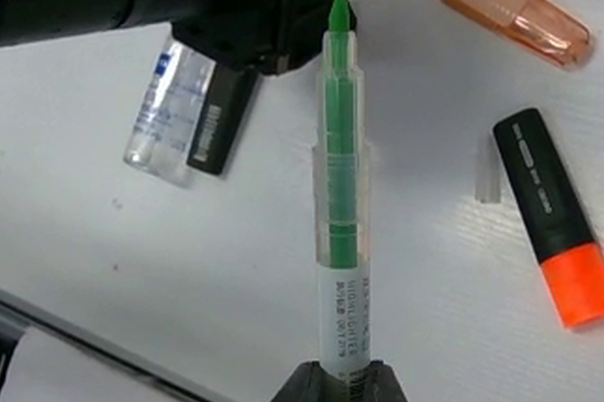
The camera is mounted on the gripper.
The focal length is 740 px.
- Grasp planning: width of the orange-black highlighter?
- 2.6 centimetres
